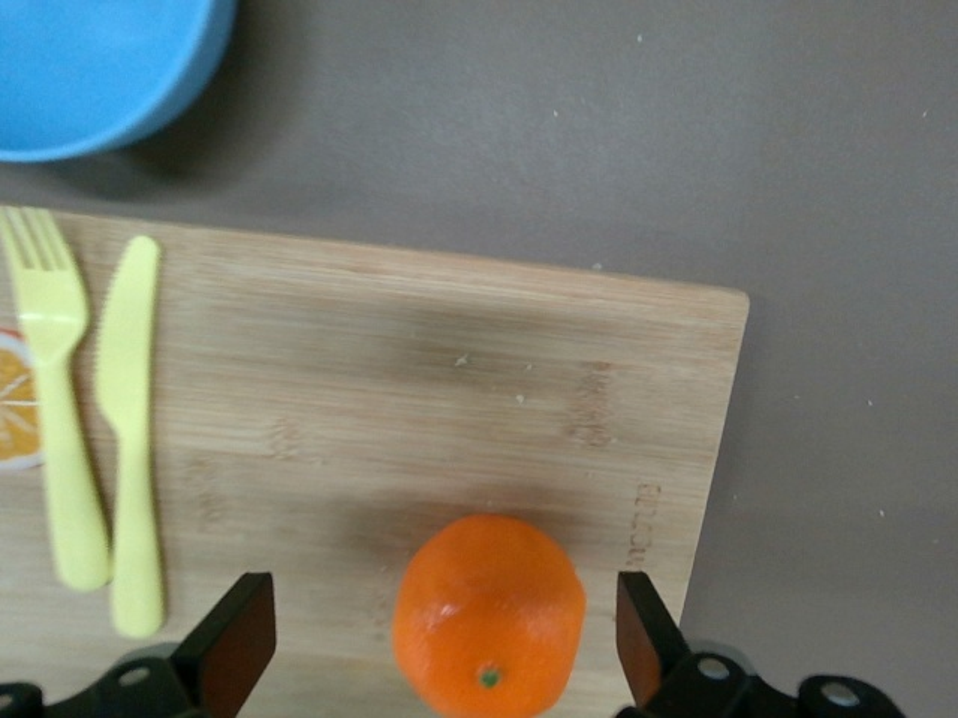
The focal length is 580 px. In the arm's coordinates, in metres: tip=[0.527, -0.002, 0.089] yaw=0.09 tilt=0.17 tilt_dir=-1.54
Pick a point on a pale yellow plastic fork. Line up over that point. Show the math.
Pale yellow plastic fork: at (51, 412)
Where the gripper would land: (460, 465)
Error right in the picture ≈ -0.160 m
Error up in the picture ≈ 0.029 m
Picture right, in the arm's axes = (cos(yaw), sin(yaw)) = (cos(0.09), sin(0.09)) = (0.996, 0.090)
Picture up, in the arm's axes = (-sin(yaw), cos(yaw)) = (-0.090, 0.996)
Move = error right × picture right + error up × picture up = -0.160 × (0.996, 0.090) + 0.029 × (-0.090, 0.996) = (-0.162, 0.014) m
Target = tip + move = (0.527, -0.002) + (-0.162, 0.014) = (0.365, 0.012) m
Length of the move = √((-0.162)² + 0.014²) = 0.163 m
Lined up before the move (within 0.02 m)? 0.163 ≥ 0.02, so no
